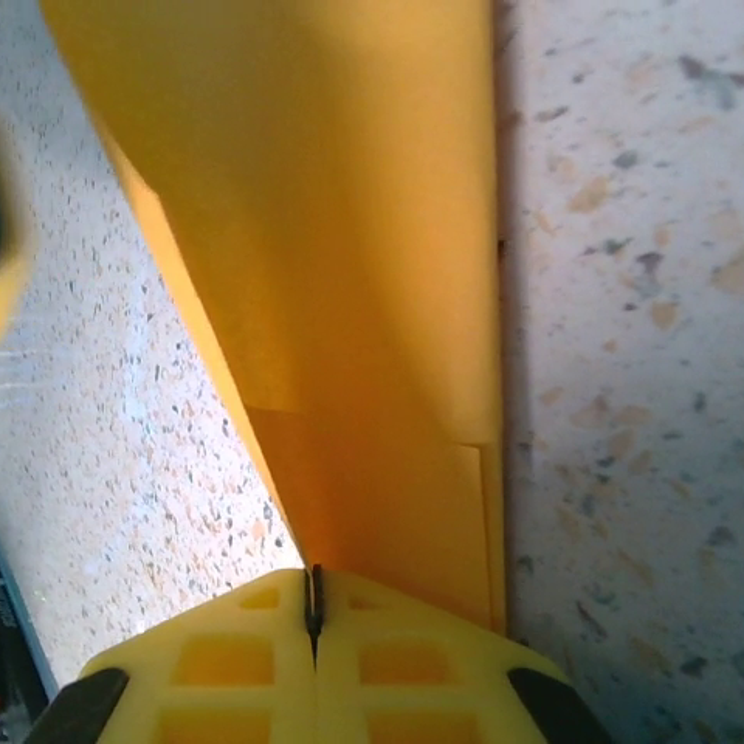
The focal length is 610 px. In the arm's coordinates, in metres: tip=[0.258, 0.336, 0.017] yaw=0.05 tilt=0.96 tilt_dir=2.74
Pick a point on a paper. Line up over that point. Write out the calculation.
Paper: at (337, 233)
Where the gripper would land: (362, 586)
Error right in the image ≈ 0.007 m, after correcting for the viewing angle (in raw pixels, the point is left of the landing spot)
Error up in the image ≈ 0.055 m
Image right, in the arm's axes = (cos(yaw), sin(yaw)) = (cos(0.05), sin(0.05)) = (0.999, 0.050)
Image up, in the arm's axes = (-sin(yaw), cos(yaw)) = (-0.050, 0.999)
Move = error right · image right + error up · image up = 0.007 · (0.999, 0.050) + 0.055 · (-0.050, 0.999) = (0.004, 0.055) m
New position = tip + move = (0.258, 0.336) + (0.004, 0.055) = (0.262, 0.391) m
Distance to move = √(0.004² + 0.055²) = 0.055 m
Lined up already (within 0.02 m)? 0.055 ≥ 0.02, so no
